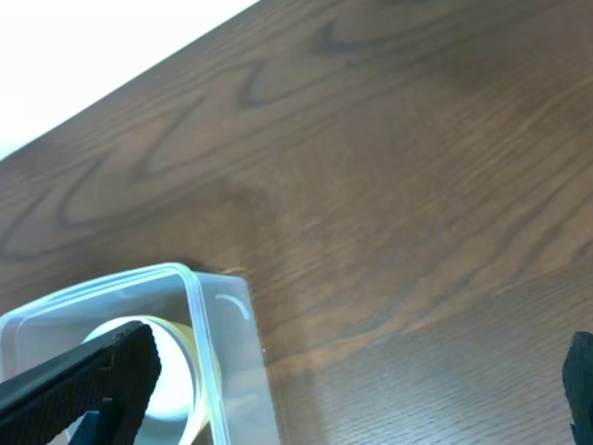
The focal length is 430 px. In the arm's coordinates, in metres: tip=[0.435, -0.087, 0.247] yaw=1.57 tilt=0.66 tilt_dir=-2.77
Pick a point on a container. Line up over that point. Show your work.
Container: at (199, 300)
Where the gripper would land: (444, 308)
Offset right in the image ~ -0.155 m
Offset up in the image ~ 0.006 m
Image right, in the arm's axes = (cos(yaw), sin(yaw)) = (cos(1.57), sin(1.57)) = (0.001, 1.000)
Image up, in the arm's axes = (-sin(yaw), cos(yaw)) = (-1.000, 0.001)
Move = offset right * image right + offset up * image up = -0.155 * (0.001, 1.000) + 0.006 * (-1.000, 0.001) = (-0.006, -0.155) m
Target = tip + move = (0.435, -0.087) + (-0.006, -0.155) = (0.429, -0.242) m
Length of the move = sqrt((-0.006)**2 + (-0.155)**2) = 0.155 m
Lined up already (within 0.02 m)? 0.155 >= 0.02, so no
